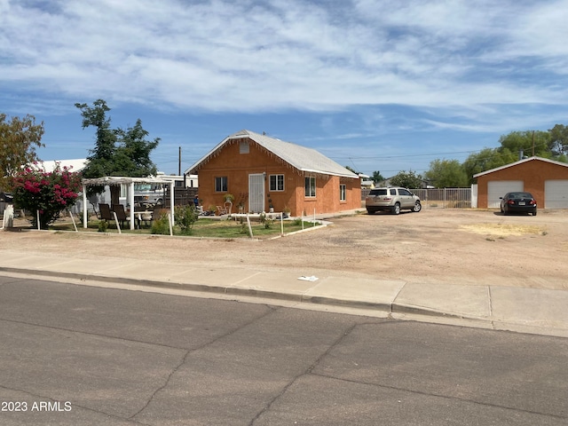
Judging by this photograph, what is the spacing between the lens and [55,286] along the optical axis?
923 cm

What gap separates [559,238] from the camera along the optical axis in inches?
644

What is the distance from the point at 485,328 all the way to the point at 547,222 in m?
20.1

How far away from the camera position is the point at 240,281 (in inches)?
354

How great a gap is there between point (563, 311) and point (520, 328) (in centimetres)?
115

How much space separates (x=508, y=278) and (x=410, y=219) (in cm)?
1617

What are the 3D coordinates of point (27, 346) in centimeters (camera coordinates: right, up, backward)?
(-294, -153, -551)

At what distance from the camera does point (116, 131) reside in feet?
89.8

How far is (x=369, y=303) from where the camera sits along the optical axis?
7441 mm

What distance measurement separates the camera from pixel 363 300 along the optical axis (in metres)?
7.56

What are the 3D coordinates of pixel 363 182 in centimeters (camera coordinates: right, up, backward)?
(1293, 499, -7812)

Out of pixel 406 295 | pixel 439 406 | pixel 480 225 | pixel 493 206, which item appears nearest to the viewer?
pixel 439 406

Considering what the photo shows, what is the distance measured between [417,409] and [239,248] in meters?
10.1

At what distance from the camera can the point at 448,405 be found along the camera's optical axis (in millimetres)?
4113

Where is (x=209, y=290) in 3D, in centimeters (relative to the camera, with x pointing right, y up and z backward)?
(-134, -140, -866)

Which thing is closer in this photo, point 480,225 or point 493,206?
point 480,225

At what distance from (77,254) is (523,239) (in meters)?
14.0

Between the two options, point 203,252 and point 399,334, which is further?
point 203,252

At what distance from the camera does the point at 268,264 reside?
11.1 m

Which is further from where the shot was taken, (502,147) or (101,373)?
(502,147)

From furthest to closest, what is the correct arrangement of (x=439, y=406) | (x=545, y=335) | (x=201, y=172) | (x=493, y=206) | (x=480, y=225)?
(x=493, y=206) → (x=201, y=172) → (x=480, y=225) → (x=545, y=335) → (x=439, y=406)

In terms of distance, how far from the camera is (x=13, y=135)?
28844mm

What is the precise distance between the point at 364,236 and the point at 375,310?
969 centimetres
